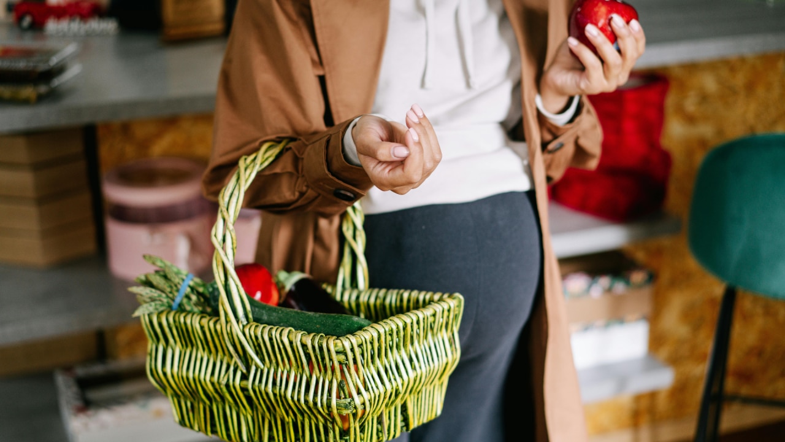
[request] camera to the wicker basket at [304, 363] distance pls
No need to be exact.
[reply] 50 inches
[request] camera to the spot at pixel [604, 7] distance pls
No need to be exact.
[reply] 56 inches
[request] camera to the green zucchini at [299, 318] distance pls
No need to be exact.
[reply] 52 inches
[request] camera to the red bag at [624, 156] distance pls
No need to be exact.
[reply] 81 inches
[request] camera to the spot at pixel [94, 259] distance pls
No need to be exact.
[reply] 79 inches
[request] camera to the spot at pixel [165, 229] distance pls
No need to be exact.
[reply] 75 inches
